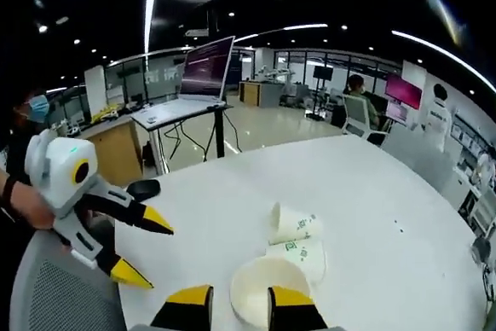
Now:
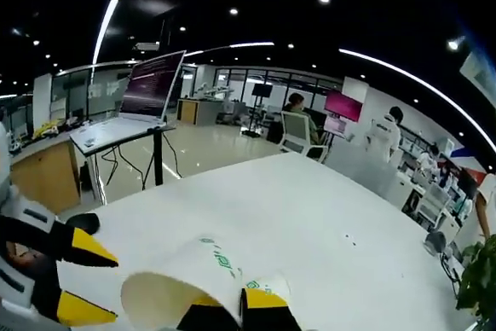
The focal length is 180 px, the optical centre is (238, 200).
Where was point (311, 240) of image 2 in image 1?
[357, 220]
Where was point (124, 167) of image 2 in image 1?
[187, 145]
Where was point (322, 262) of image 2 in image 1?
[364, 242]
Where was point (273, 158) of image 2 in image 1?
[331, 139]
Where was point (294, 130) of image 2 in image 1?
[355, 113]
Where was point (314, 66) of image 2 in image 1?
[371, 48]
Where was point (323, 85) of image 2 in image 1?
[383, 69]
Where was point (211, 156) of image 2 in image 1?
[275, 137]
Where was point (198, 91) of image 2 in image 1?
[259, 74]
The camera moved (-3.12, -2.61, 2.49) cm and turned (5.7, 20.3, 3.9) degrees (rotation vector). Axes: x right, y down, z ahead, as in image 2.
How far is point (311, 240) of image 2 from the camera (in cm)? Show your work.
Same point in image 1: (357, 220)
Lens distortion: too large to triangulate
Depth by eye: about 40.4 cm
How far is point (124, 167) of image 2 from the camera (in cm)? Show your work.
Same point in image 1: (187, 145)
Lens distortion: too large to triangulate
Depth by eye: about 201.1 cm
